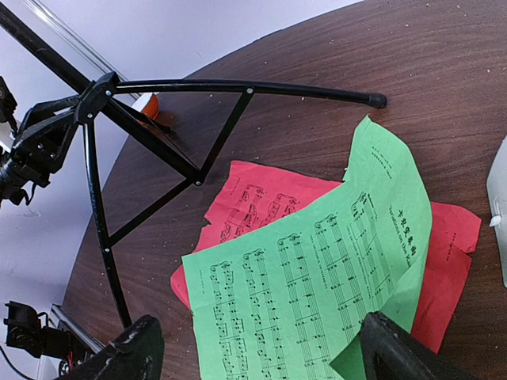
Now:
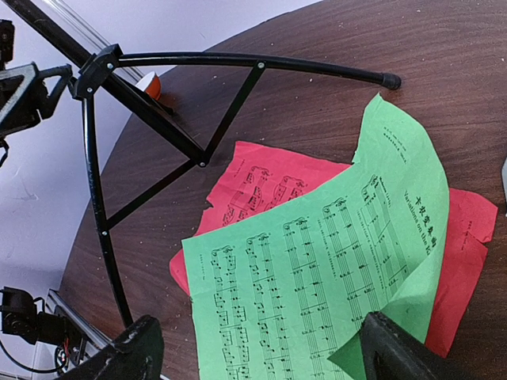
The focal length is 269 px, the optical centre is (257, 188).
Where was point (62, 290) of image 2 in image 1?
[65, 305]
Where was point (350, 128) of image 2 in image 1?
[340, 146]
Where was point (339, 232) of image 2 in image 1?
[330, 246]
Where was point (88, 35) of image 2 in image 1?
[86, 53]
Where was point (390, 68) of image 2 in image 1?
[378, 85]
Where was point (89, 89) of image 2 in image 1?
[90, 115]
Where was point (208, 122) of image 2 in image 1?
[205, 141]
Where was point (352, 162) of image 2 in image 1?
[343, 180]
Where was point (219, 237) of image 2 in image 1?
[217, 253]
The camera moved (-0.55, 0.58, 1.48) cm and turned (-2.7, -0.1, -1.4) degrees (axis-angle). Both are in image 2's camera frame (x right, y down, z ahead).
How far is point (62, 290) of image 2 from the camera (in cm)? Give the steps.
Same point in image 1: (65, 305)
Lens distortion: too large to triangulate
Depth ≈ 49.6 cm
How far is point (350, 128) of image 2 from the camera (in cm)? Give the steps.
Same point in image 1: (340, 146)
Lens distortion: too large to triangulate
Depth ≈ 28.0 cm
